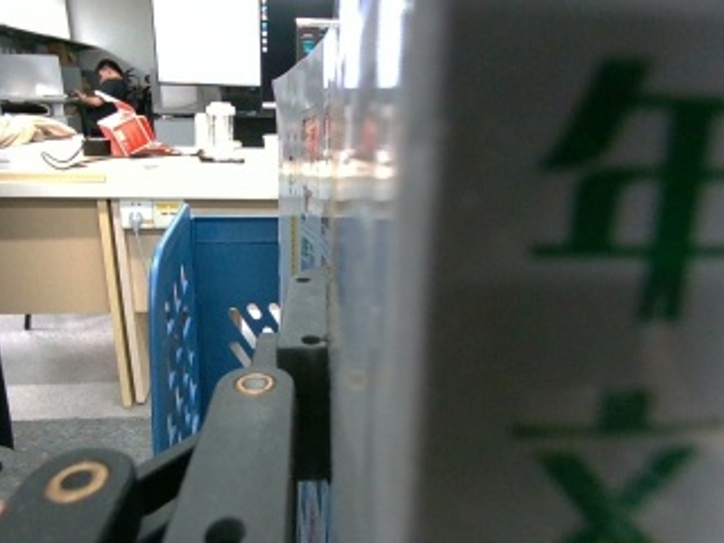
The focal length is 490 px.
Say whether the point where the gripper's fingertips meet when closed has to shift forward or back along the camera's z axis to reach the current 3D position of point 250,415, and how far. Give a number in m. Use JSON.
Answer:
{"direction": "back", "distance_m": 0.039}

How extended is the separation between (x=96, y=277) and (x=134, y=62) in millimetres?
4197

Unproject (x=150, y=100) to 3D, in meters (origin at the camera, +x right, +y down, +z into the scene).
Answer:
(-2.032, -1.642, 4.577)

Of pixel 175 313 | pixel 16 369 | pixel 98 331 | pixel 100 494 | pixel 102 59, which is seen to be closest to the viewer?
pixel 100 494

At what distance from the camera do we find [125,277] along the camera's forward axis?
1.374 meters

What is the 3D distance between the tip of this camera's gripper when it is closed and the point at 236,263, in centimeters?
14.2

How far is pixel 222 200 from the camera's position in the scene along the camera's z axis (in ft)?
4.411

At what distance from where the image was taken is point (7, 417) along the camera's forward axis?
1.107 m

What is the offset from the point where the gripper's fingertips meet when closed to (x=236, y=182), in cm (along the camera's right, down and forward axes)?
(-34.5, -25.1, 120.2)

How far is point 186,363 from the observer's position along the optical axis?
211 mm

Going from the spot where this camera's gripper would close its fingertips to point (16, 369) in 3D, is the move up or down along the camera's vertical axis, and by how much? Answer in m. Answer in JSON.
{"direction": "down", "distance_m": 0.344}

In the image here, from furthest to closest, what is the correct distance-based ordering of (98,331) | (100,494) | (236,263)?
(98,331)
(236,263)
(100,494)

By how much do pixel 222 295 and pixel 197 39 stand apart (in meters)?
3.846

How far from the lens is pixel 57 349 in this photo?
1.807 meters

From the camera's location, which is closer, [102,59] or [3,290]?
[3,290]

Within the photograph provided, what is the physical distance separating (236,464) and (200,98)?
4.508 m

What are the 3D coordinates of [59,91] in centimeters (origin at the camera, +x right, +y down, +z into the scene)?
(-279.7, -166.8, 434.9)

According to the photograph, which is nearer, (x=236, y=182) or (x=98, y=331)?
(x=236, y=182)

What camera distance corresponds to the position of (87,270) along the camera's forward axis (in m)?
1.352

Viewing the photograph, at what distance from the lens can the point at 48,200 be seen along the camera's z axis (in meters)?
1.257

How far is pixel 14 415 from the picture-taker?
4.750 feet

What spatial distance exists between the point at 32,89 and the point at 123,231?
4.057 meters

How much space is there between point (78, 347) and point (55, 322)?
26.6 cm

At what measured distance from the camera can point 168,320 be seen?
0.173 metres

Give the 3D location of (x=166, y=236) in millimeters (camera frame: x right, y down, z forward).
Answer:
(-71, -13, 173)

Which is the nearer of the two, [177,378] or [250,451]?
[250,451]

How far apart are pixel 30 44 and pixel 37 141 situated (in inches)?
168.43
